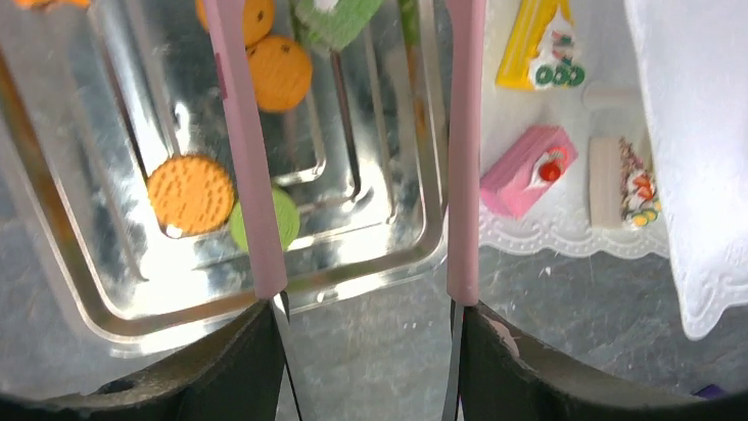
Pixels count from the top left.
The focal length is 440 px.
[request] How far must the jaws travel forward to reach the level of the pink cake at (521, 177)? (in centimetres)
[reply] approx. 14.0 centimeters
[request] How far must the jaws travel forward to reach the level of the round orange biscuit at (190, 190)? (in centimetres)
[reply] approx. 10.9 centimeters
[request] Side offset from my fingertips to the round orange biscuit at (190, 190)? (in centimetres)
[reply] left 10.6 centimeters
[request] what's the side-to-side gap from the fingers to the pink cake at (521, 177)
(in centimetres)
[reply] right 10.2 centimeters
